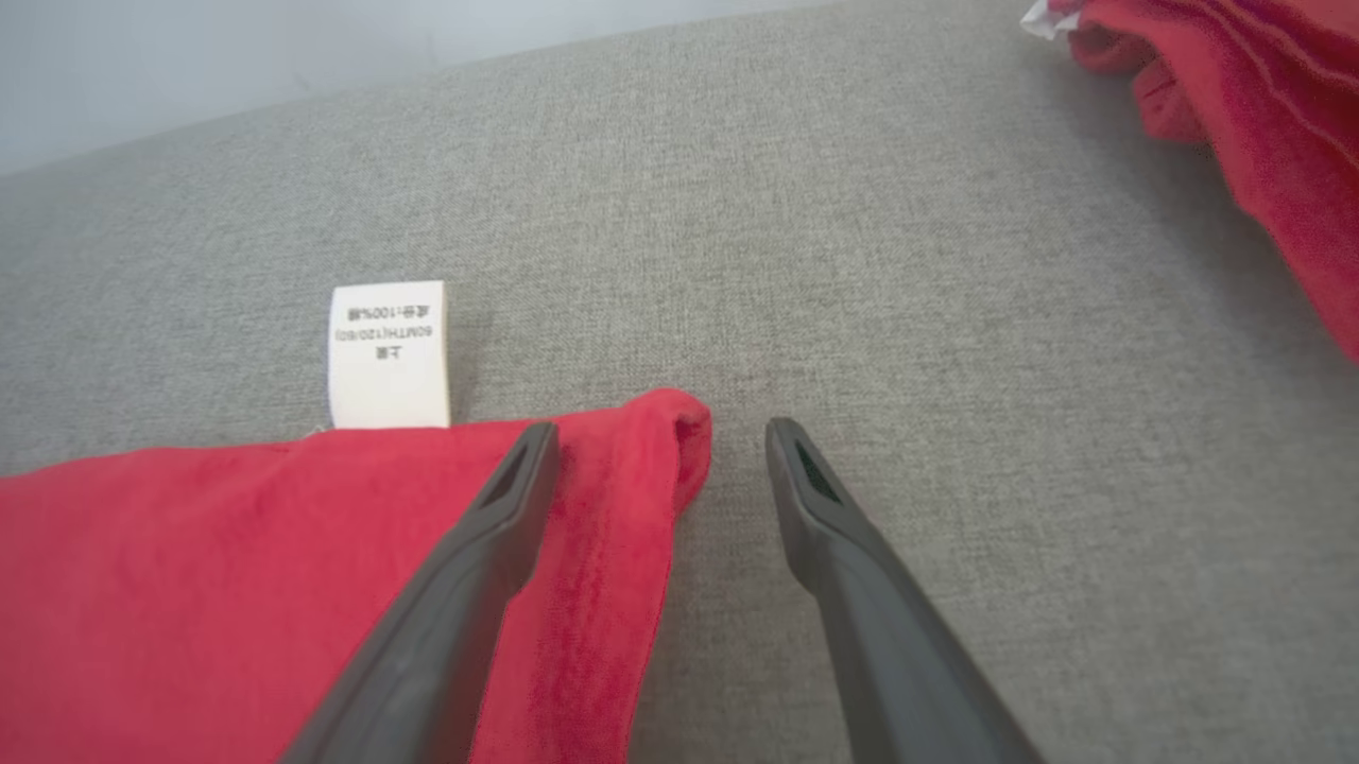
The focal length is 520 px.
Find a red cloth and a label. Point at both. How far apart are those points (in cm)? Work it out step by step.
Red cloth: at (209, 566), depth ≈ 11.0 cm
Label: at (389, 348), depth ≈ 11.7 cm
Difference across the image ≈ 6.1 cm
Depth difference = 11.7 − 11.0 = 0.7 cm
Total distance = √(difference across the image² + depth difference²) = √(6.1² + 0.7²) = 6.1 cm
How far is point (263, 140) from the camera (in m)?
0.20
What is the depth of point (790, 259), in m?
0.14
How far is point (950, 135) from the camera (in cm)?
15.1
